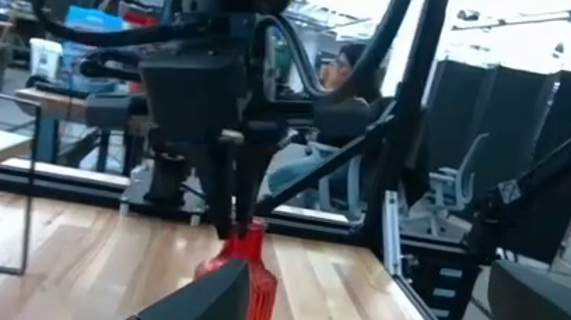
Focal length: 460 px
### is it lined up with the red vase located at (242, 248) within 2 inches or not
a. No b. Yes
a

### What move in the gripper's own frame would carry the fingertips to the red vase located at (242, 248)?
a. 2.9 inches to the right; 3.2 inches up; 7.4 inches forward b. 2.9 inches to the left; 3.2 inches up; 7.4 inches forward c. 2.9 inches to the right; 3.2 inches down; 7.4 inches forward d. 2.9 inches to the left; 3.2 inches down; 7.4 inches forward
d

